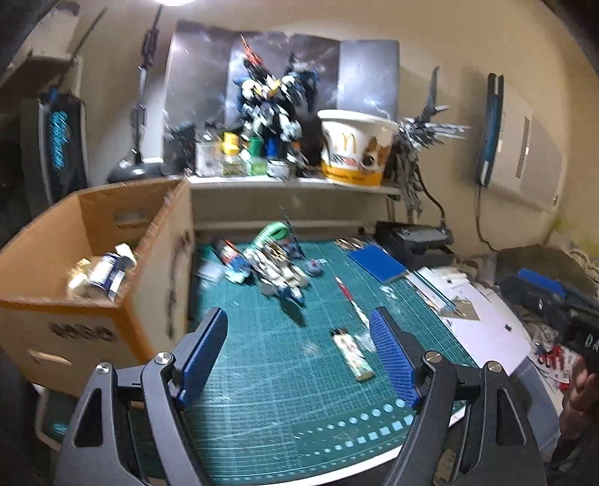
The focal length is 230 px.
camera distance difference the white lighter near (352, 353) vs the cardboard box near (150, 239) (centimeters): 8.8
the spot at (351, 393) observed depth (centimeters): 21.7
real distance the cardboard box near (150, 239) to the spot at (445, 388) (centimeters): 21.3
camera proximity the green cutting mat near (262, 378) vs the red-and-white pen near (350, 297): green cutting mat
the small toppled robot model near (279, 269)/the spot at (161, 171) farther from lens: spot at (161, 171)
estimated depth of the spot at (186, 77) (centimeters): 35.0
